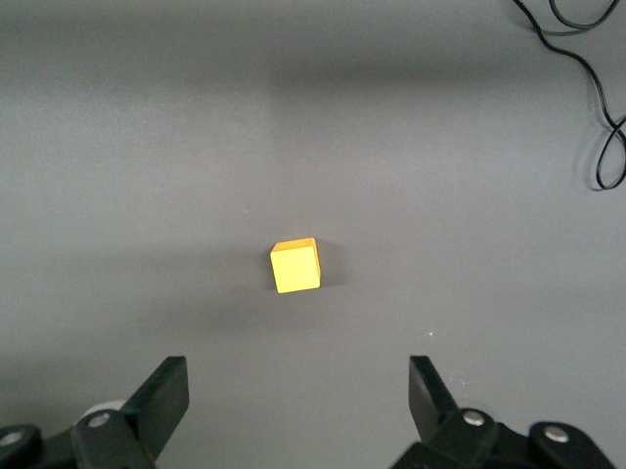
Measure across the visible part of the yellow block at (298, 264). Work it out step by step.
Physical size ≈ 5.1 cm
Edge pixels: (273, 269), (317, 261)
Apparent size = sqrt((317 - 273)^2 + (269 - 261)^2) = 45 px
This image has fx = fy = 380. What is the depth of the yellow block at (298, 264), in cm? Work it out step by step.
Distance from the camera = focal length * physical size / apparent size = 380 * 5.1 / 45 = 43.1 cm
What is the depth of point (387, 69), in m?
0.439
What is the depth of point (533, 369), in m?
0.509
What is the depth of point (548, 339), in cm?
50.0
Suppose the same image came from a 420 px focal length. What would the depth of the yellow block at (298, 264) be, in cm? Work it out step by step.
Distance from the camera = focal length * physical size / apparent size = 420 * 5.1 / 45 = 47.6 cm
